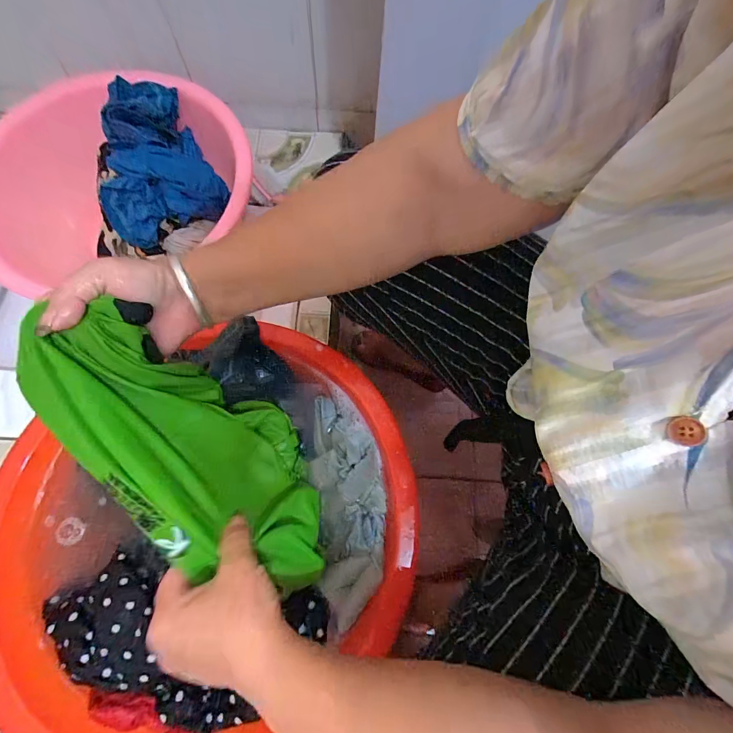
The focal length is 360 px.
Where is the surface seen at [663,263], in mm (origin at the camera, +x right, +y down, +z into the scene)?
(126, -44, 152)

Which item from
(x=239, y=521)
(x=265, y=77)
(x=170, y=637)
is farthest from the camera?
(x=265, y=77)

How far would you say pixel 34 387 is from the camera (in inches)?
9.21

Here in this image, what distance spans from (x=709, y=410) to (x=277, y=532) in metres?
0.30

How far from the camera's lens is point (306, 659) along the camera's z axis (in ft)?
0.70

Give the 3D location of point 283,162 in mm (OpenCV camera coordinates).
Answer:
(-152, -370, 631)

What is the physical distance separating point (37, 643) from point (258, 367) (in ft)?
1.07

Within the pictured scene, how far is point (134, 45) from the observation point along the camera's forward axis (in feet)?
1.85

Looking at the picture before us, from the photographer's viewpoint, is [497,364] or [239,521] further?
[497,364]

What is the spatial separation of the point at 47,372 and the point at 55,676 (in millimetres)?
304

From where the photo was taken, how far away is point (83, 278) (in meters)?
0.24

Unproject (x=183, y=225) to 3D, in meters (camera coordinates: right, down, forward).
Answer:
(-0.281, -0.216, 0.538)

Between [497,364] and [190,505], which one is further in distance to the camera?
[497,364]

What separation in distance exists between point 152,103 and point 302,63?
236 millimetres

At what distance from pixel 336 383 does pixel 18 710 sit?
15.42 inches

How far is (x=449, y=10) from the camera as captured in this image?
29.9cm

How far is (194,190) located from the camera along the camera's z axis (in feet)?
1.65

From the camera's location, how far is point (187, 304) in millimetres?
270

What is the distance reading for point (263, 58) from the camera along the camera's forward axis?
543 millimetres

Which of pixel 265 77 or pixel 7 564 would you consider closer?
pixel 7 564

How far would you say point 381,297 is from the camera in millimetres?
334

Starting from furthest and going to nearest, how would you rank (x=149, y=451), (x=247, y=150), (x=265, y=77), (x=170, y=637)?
(x=265, y=77) > (x=247, y=150) > (x=149, y=451) > (x=170, y=637)

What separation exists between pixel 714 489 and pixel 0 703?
1.736ft
